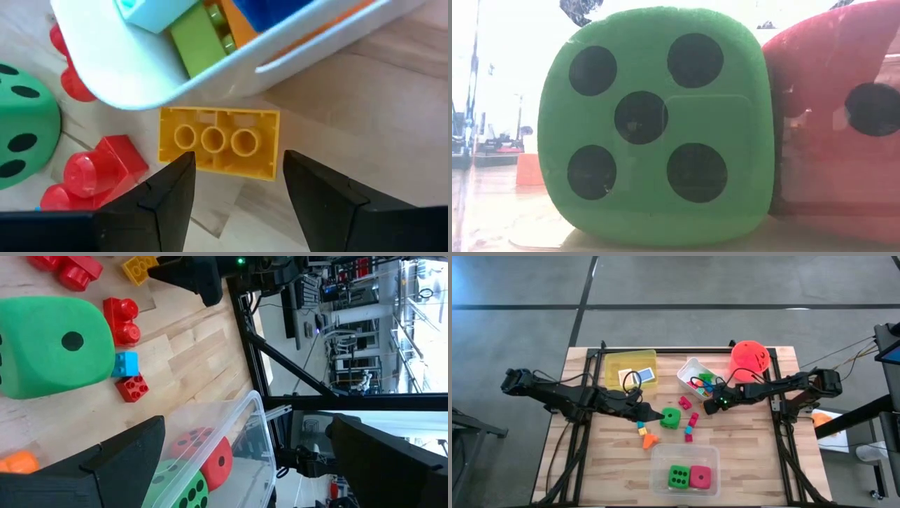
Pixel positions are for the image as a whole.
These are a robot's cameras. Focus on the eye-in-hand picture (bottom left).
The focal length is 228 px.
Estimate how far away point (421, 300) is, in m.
4.115
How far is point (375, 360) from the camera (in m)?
4.637
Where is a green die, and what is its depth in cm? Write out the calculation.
Pixel: (48, 347)
Edges: (57, 297), (57, 392)
Apparent size = 392 - 297 = 95 px
Physical size ≈ 7.8 cm
Distance = focal length * physical size / apparent size = 228 * 7.8 / 95 = 18.7 cm
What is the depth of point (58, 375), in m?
0.182
